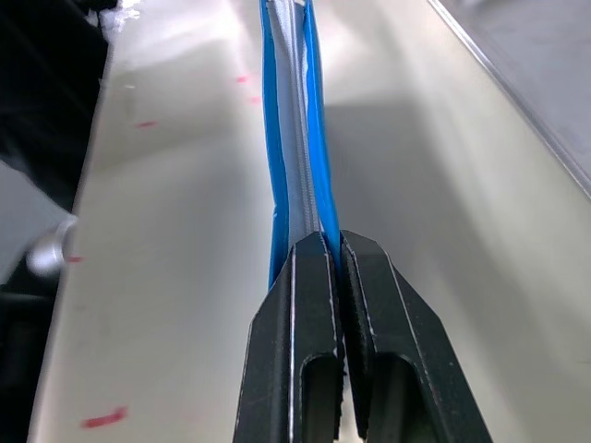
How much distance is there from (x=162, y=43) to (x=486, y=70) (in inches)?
10.63

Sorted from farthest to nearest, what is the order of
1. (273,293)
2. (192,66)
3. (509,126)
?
(192,66), (509,126), (273,293)

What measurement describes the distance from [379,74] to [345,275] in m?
0.196

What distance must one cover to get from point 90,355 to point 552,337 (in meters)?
0.205

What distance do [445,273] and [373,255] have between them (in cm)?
9.8

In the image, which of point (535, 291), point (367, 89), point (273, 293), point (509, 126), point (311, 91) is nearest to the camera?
point (273, 293)

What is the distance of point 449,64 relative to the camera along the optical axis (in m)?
0.224

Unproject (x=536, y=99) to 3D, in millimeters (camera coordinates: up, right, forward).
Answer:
(65, 131, 194)

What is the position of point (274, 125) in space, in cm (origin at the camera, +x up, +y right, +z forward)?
(3.0, -0.7, 11.8)

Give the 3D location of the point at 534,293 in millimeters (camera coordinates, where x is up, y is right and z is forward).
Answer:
(-30, 97, 145)

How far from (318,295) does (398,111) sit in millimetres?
176

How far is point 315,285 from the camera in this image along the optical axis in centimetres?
6.8

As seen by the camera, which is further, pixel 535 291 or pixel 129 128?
pixel 129 128

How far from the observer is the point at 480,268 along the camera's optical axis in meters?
0.155

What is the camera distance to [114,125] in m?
0.276

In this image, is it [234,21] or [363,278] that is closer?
[363,278]

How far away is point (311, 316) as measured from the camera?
0.204 ft

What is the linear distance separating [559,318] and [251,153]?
0.566 ft

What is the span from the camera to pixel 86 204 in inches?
9.30

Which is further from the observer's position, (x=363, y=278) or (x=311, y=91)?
(x=311, y=91)

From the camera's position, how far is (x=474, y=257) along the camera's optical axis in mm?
158

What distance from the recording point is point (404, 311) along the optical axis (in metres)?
0.064

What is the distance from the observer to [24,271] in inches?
14.75
